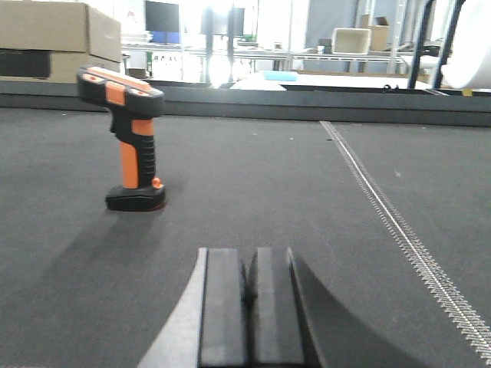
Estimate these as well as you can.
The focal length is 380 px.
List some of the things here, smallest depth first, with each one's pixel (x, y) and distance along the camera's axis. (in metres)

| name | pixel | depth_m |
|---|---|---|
| orange black handheld scanner | [133, 103] | 0.447 |
| brown cardboard box | [30, 25] | 1.057 |
| brown cardboard box | [63, 66] | 1.090 |
| white cylindrical roll | [469, 66] | 1.480 |

